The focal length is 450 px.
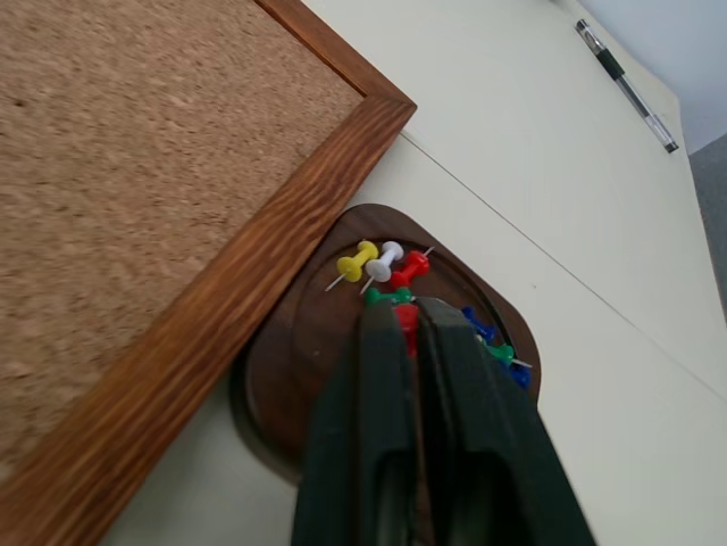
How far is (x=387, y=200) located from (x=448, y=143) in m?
0.068

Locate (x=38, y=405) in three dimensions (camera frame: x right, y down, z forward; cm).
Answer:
(-6.0, 2.5, 8.2)

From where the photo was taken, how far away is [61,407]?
0.084 m

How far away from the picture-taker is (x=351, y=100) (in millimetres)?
177

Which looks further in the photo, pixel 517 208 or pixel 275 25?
pixel 517 208

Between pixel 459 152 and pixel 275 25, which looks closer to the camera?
pixel 275 25

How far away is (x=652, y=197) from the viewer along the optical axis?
35.2cm

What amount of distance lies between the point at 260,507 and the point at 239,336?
41 millimetres

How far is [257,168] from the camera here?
0.135 m

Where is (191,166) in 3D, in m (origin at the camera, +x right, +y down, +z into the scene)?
(-0.046, -0.029, 0.123)

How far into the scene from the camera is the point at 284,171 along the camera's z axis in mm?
141

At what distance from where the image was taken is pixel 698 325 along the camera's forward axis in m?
0.295

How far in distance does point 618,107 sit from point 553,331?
31.3cm

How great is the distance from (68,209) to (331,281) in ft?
0.225

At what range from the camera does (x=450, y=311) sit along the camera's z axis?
89mm

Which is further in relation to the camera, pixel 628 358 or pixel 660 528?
pixel 628 358

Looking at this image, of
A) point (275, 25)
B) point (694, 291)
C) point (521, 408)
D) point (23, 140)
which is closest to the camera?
point (521, 408)

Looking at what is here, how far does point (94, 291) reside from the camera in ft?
0.315

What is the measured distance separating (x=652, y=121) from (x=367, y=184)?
40.9 centimetres

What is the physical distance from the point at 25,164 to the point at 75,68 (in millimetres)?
34

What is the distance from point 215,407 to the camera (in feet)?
0.362

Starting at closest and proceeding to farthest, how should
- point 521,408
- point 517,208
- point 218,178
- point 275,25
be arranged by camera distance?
point 521,408 → point 218,178 → point 275,25 → point 517,208

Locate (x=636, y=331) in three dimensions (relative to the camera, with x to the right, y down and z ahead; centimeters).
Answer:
(15.5, 3.2, 24.7)
